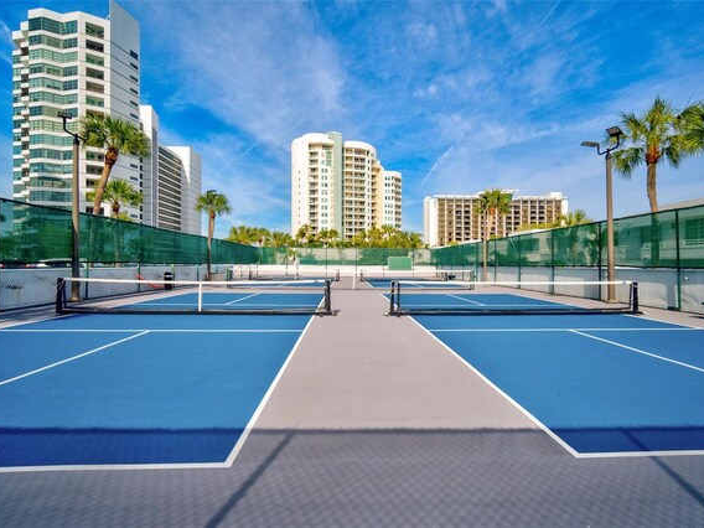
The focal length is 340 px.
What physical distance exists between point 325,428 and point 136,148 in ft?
100

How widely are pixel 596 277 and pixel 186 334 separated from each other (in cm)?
1797

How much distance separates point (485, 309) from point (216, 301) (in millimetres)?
11521

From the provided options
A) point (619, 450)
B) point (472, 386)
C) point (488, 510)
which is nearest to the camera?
point (488, 510)

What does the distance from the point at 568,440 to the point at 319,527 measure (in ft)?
8.88

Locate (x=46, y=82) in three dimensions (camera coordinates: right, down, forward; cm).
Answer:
(-6207, -3692, 7106)

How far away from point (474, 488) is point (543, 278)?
20.9 m

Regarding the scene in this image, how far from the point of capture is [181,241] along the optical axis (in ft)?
80.0

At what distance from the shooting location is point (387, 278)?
33.2 m

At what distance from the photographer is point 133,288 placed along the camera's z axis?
19253 millimetres

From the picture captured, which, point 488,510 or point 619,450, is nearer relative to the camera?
point 488,510

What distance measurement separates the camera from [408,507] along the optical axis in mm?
2559

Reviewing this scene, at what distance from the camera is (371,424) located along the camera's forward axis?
3892 millimetres

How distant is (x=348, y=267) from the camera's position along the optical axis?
46439 mm

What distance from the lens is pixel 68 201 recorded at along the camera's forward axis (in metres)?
70.2

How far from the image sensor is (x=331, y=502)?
2.63 meters

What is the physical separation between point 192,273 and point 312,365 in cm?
2349

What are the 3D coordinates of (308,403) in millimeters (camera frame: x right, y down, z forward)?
(-565, 1832, 4451)

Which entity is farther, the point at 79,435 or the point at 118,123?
the point at 118,123

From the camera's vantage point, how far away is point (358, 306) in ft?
44.3

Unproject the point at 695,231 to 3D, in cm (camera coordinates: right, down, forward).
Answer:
(1239, -116, 1179)

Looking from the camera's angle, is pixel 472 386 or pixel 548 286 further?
pixel 548 286

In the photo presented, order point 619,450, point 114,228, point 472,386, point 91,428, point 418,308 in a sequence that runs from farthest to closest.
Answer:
point 114,228 > point 418,308 > point 472,386 > point 91,428 > point 619,450
